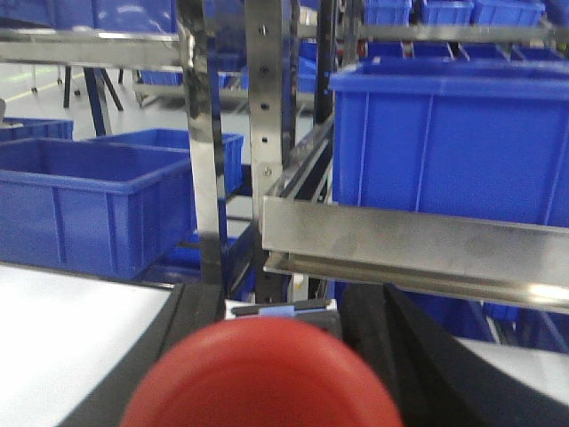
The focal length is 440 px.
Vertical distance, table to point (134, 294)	0.0 centimetres
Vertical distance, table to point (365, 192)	19.5 centimetres
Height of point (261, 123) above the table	23.3 centimetres
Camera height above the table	42.2 centimetres
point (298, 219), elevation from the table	15.6 centimetres
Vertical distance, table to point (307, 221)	15.5 centimetres
